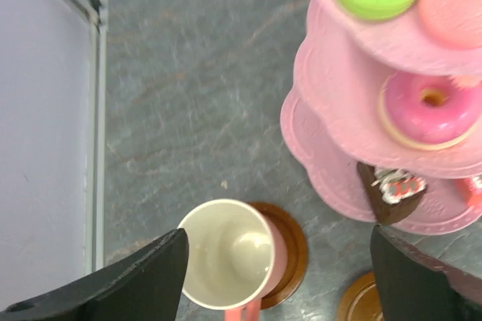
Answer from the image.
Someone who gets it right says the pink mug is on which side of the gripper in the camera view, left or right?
left
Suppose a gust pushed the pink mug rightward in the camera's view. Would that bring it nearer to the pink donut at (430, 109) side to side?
yes
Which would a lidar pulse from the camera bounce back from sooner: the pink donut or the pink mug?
the pink donut
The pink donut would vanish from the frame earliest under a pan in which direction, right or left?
left
